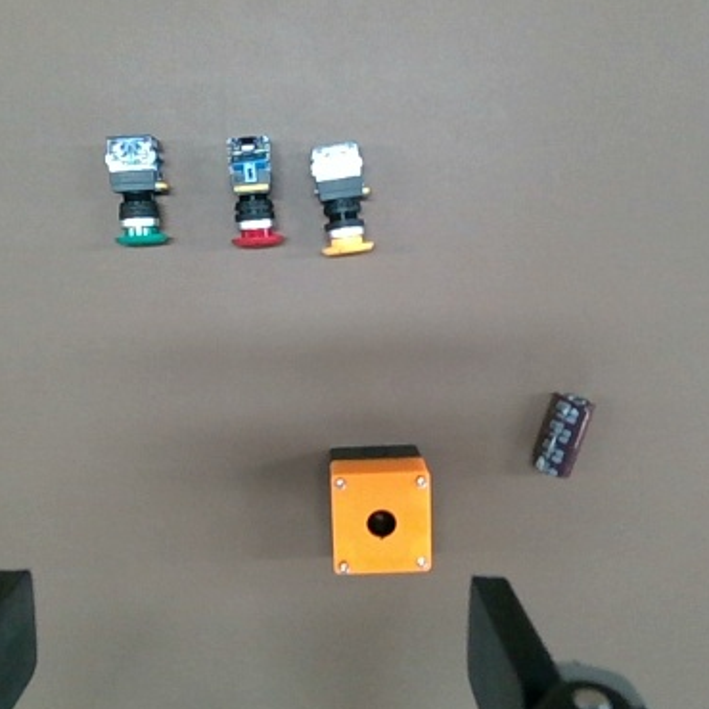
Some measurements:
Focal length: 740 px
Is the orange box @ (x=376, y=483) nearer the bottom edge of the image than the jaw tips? No.
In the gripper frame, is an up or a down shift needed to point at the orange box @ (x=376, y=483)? Down.
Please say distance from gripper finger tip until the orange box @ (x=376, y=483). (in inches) Approximately 15.1 in.
